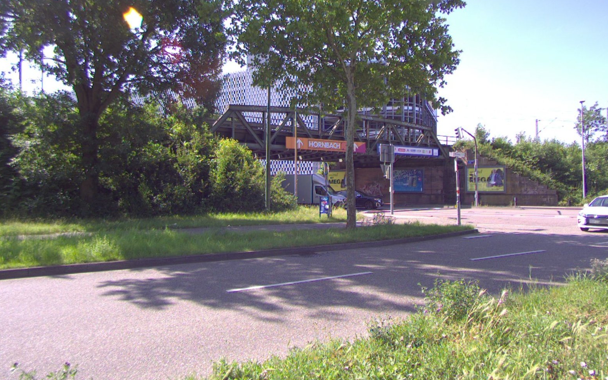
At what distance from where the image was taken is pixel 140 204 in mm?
19415

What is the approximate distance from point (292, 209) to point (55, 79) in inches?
542

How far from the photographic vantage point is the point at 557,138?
51728mm

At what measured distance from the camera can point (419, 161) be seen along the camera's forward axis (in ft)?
155

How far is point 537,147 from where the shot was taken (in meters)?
45.6

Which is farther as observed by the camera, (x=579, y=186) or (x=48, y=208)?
(x=579, y=186)

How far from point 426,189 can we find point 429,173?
5.80 feet

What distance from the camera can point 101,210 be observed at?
18.3m

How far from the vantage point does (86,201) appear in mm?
17891

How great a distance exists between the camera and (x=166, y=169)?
22.1 m

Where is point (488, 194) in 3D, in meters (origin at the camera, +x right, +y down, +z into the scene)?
(20.03, 0.43, 42.84)

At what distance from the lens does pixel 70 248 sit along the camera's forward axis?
7.92 metres

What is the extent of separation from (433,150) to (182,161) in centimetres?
3013

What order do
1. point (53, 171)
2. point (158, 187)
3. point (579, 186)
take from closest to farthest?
1. point (53, 171)
2. point (158, 187)
3. point (579, 186)

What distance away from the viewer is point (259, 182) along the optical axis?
23.7m

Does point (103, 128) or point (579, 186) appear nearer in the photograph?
point (103, 128)

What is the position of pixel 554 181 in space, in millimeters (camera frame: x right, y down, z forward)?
(26518, -903, 42089)

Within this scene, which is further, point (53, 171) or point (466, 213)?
point (466, 213)

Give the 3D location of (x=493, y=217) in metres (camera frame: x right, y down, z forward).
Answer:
(10.96, 1.50, 22.86)

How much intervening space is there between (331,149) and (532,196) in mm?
22050

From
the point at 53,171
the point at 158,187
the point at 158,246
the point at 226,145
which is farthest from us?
the point at 226,145

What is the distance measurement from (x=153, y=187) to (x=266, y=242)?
41.6 feet

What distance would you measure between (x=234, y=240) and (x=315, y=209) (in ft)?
41.7
